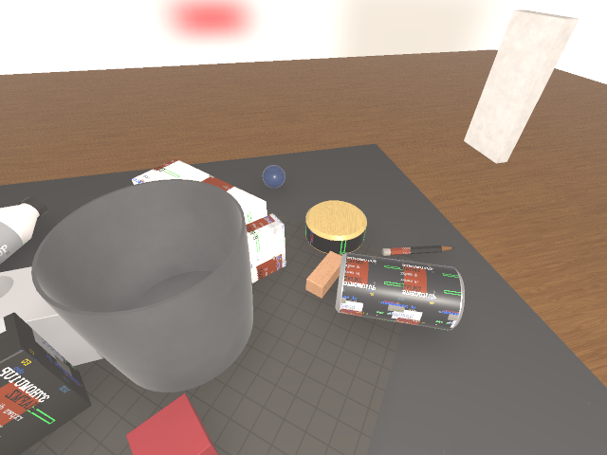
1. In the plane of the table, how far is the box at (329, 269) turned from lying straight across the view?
56 deg.
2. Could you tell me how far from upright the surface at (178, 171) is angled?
90 deg.
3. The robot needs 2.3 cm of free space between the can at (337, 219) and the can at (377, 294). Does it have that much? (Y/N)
Y.
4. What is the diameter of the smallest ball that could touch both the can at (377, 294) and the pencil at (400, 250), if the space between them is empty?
5.1 cm.
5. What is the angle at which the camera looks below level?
41 deg.
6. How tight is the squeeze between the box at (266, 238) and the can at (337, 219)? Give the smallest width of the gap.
4.8 cm.
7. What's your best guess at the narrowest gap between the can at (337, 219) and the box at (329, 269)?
1.0 cm.
